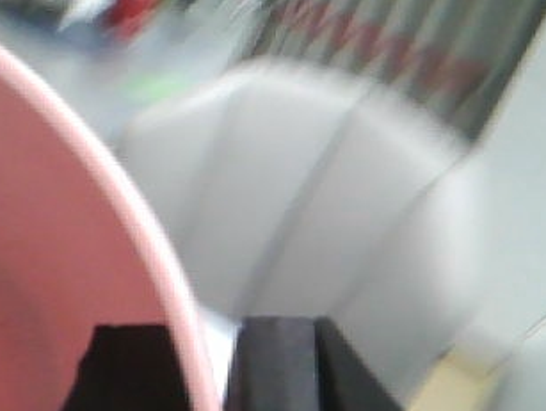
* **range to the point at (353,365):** 10.2 centimetres.
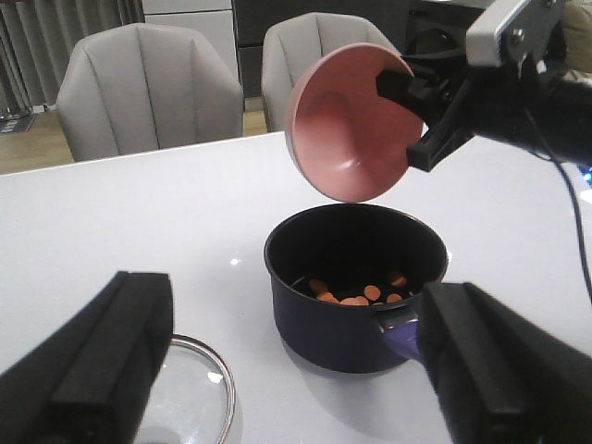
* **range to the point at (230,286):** 52.3 centimetres.
